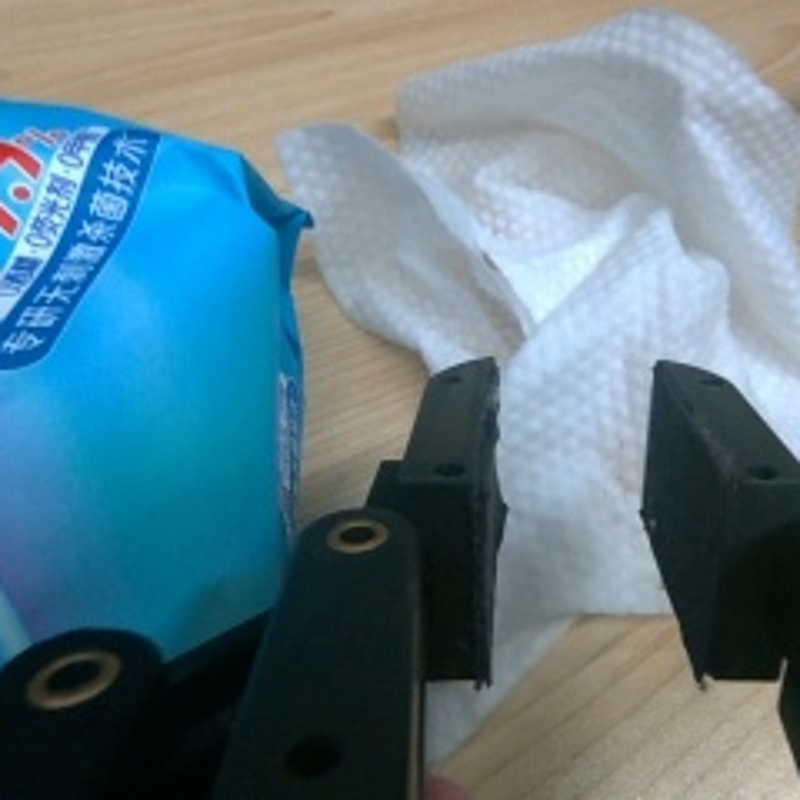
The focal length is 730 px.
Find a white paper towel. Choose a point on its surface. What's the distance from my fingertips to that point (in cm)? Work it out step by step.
Where the fingertips would meet: at (568, 448), depth ≈ 11.4 cm
White paper towel: at (561, 241), depth ≈ 16.3 cm
Forward = object depth − fingertip depth = 16.3 − 11.4 = 4.9 cm
Right of the fingertips ≈ 0.3 cm
Down from the fingertips ≈ -4.3 cm
Total distance = √(forward² + right² + down²) = √(4.9² + 0.3² + (-4.3)²) = 6.5 cm
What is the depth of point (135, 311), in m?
0.08
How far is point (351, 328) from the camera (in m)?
0.16
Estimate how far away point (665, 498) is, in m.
0.09
